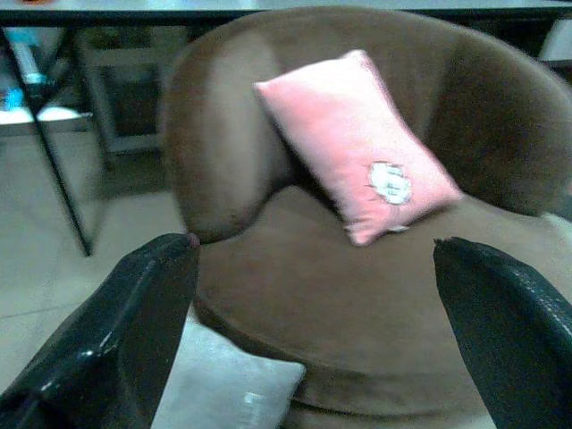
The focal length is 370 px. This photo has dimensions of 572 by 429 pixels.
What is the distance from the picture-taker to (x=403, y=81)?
0.86 m

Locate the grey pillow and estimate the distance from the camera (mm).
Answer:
[223,392], 527 mm

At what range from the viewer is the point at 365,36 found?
845 mm

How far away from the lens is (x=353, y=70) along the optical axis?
0.75 m

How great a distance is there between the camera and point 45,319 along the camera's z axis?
0.98 meters

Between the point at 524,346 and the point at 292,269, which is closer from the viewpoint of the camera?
the point at 524,346

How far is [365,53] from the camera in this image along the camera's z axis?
84.0cm

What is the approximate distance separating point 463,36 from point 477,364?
38.12 inches

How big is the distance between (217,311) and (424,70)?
708mm

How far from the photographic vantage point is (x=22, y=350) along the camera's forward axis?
2.972 ft

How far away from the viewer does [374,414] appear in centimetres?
61.7

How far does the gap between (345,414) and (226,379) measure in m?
0.25

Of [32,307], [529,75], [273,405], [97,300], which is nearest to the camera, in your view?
[97,300]

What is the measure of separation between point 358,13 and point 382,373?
778 millimetres

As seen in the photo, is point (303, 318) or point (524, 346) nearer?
point (524, 346)

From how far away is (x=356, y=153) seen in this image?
65.8 cm

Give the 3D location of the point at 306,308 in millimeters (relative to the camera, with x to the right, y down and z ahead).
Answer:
(26, 144, 564)

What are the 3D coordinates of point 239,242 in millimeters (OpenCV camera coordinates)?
(-94, 52, 689)
